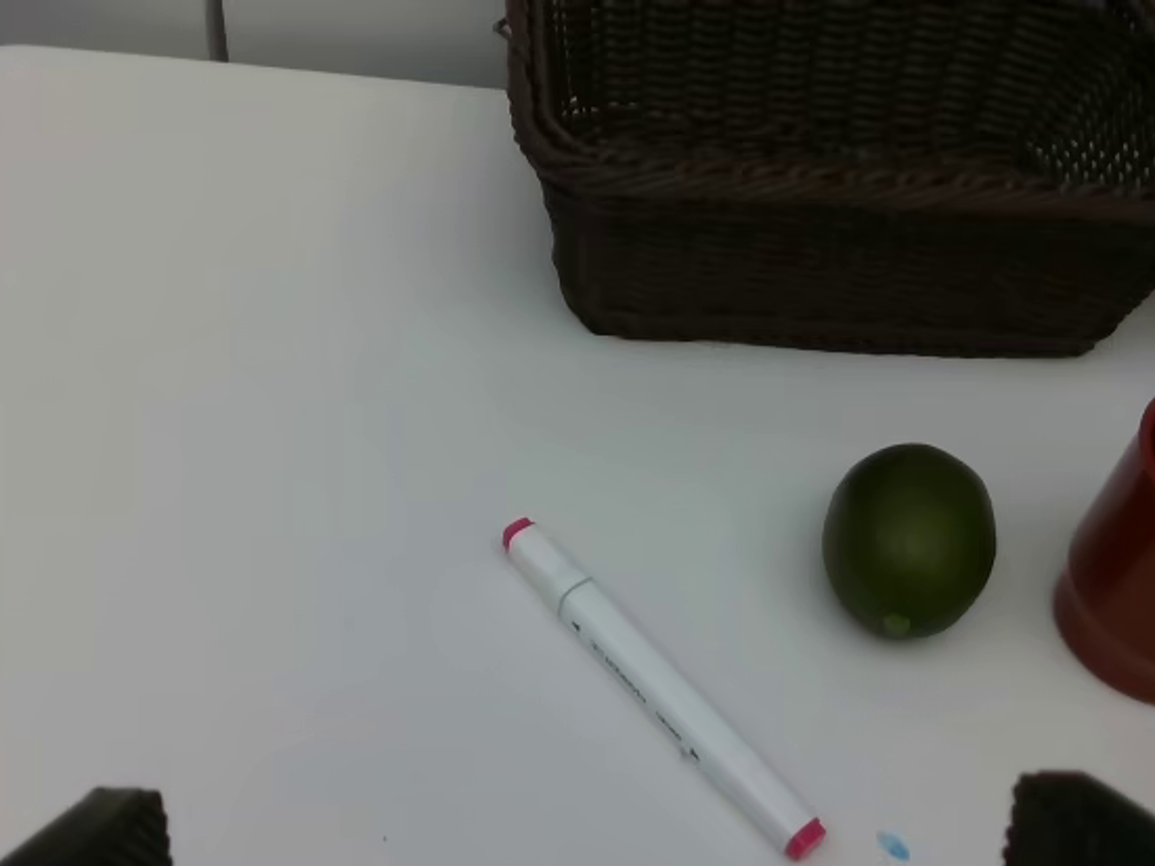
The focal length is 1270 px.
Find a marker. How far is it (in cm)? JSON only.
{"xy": [705, 739], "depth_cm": 43.1}
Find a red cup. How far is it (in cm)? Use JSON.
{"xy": [1135, 588], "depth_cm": 42.6}
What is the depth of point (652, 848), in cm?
41.8
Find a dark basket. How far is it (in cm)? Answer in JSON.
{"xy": [873, 177], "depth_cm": 46.5}
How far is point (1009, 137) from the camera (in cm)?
66.9
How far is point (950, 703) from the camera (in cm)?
46.7
